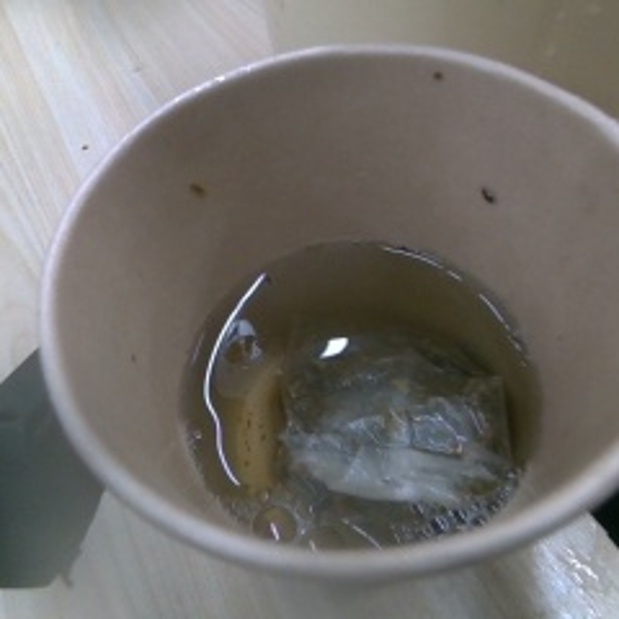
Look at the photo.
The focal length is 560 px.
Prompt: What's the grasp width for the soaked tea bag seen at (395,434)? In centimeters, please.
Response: Around 3.4 centimeters.

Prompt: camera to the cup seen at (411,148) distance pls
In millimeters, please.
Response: Around 77 millimeters.

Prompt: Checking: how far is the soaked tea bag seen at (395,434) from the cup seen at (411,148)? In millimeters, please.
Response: Around 42 millimeters.

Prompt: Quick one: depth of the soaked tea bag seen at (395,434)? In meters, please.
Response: Around 0.085 meters.

